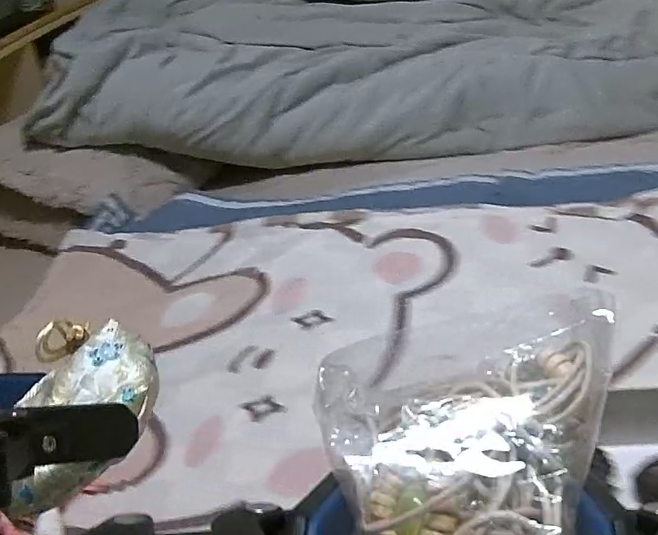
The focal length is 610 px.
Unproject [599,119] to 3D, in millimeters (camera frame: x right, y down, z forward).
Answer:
(324, -190, 681)

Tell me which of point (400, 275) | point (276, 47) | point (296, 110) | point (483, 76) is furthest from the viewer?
point (276, 47)

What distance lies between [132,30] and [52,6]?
0.52m

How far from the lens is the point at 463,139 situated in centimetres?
74.5

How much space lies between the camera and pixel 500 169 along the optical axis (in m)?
0.68

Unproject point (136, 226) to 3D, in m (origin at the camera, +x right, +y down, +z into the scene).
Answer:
(-0.251, -0.056, 0.756)

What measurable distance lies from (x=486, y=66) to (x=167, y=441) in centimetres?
58.6

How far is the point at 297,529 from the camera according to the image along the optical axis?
10.1 cm

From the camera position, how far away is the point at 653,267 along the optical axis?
1.481 feet

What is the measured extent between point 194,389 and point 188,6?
75.1cm

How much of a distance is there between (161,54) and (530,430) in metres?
0.88

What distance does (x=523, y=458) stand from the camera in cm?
11.5

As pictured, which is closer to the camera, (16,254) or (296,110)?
(296,110)

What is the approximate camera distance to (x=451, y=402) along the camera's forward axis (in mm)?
125

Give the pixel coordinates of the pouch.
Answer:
[87,395]

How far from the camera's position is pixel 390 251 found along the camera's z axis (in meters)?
0.57

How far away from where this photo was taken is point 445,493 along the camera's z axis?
115 mm

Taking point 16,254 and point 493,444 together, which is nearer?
point 493,444

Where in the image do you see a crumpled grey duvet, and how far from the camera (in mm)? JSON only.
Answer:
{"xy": [534, 45], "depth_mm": 730}
